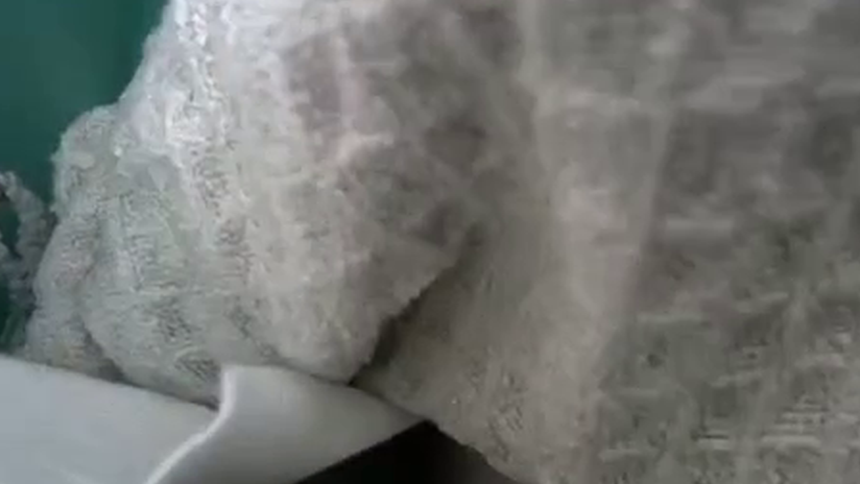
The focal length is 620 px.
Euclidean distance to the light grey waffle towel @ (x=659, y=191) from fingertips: 0.06 meters
